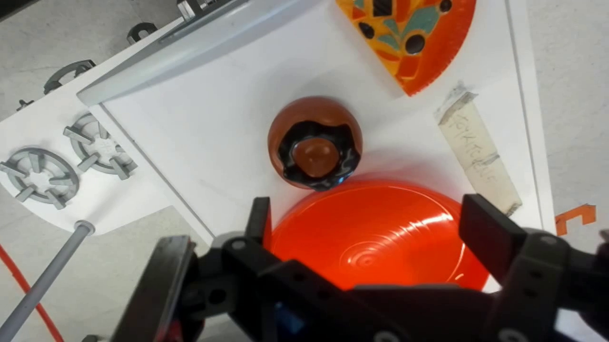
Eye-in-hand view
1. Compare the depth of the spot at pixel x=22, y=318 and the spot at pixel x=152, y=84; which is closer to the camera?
the spot at pixel x=152, y=84
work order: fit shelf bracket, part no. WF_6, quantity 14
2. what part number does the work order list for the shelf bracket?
WF_6
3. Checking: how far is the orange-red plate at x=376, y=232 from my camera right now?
27.8 centimeters
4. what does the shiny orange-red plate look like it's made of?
glossy plastic
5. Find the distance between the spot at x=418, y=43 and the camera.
18.5 centimeters
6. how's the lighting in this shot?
it's fairly bright, with shiny glare spots on the plate.
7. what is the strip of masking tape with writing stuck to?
the white board
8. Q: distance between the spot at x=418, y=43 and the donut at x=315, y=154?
8.2 centimeters
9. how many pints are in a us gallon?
8 pints
